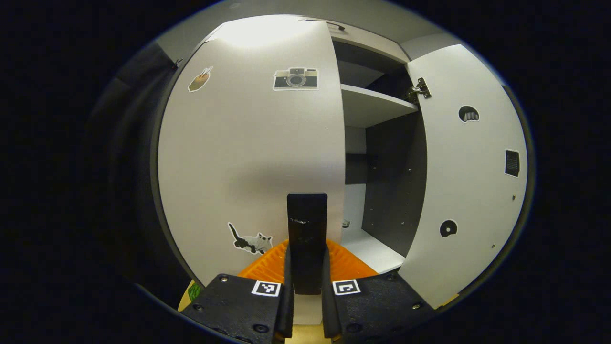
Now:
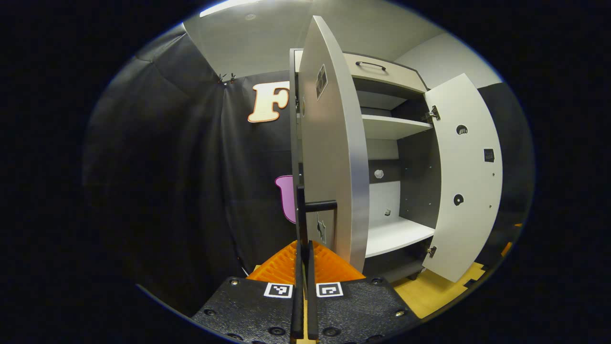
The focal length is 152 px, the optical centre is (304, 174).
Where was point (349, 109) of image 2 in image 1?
moved
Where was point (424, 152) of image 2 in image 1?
[402, 146]
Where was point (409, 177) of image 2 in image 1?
[377, 181]
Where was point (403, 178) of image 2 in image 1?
[370, 180]
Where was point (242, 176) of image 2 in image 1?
hidden
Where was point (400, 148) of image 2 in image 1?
[369, 140]
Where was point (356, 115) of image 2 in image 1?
moved
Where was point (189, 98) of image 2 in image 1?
[133, 87]
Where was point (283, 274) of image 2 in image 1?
on the gripper
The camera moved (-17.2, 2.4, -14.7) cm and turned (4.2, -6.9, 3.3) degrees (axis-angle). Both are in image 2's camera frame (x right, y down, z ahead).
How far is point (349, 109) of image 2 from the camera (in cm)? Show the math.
In image 1: it moved, so can't triangulate
Depth by eye ≈ 10.6 cm
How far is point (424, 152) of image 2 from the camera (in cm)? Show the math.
In image 1: (402, 146)
Lens distortion: too large to triangulate
Depth by eye ≈ 44.0 cm
